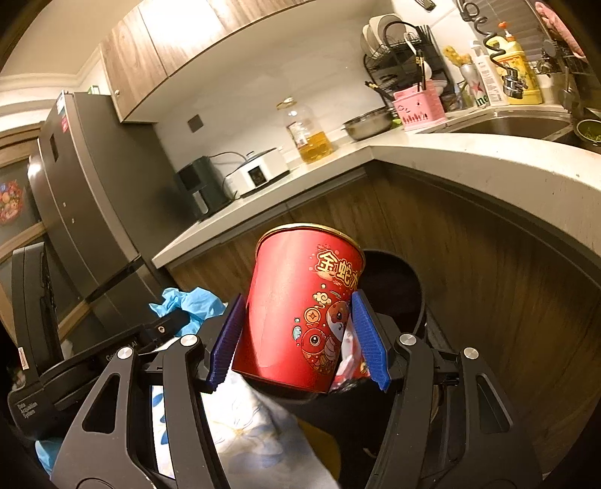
**When the tall grey fridge at pixel [111, 204] is dragged toward the photo's centre, which side of it trails, right or left?
A. right
B. left**
B.

**Is the tall grey fridge at pixel [111, 204]'s pixel x-coordinate less than half the image width?
A. yes
B. no**
A.

